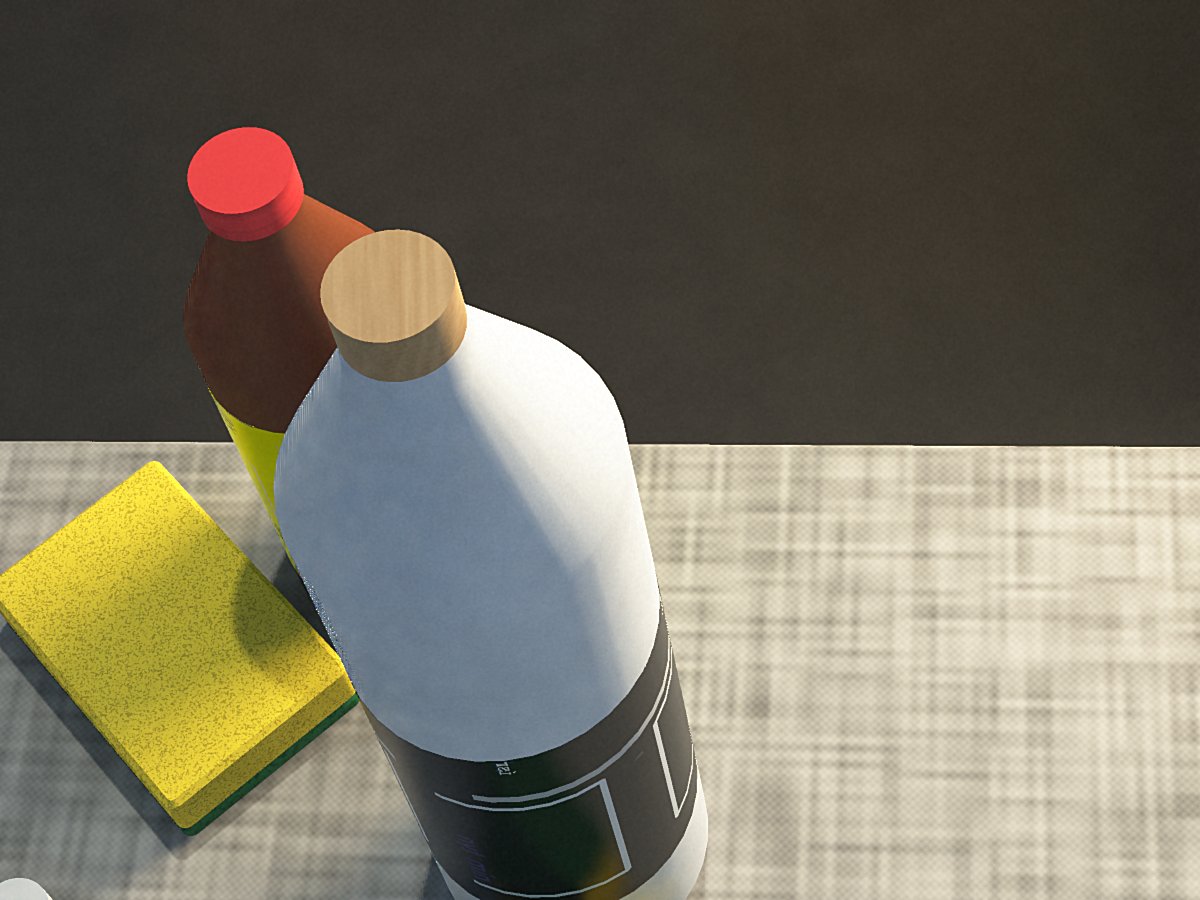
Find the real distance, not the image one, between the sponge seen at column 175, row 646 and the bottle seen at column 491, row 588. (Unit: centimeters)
27.6cm
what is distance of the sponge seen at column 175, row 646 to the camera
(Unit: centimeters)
83.4cm
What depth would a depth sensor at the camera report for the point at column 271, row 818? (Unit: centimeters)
82.6cm
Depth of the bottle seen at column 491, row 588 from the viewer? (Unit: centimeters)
58.6cm
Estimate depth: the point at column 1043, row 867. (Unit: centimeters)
78.5cm
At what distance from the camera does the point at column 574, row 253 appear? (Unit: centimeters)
190.7cm
